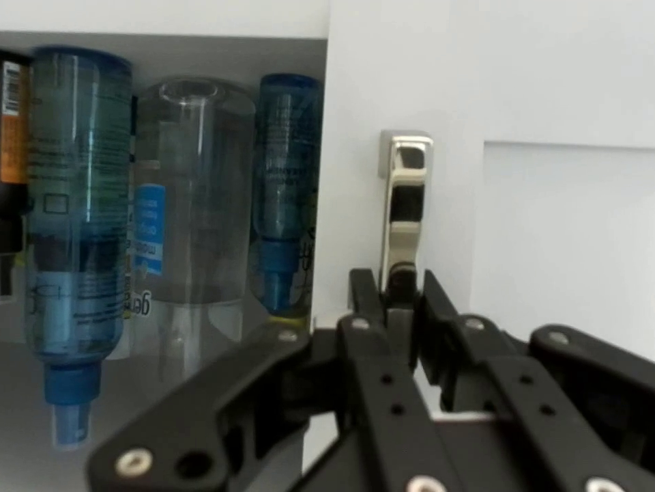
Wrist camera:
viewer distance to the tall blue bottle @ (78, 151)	234 mm
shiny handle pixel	(406, 195)
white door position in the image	(601, 273)
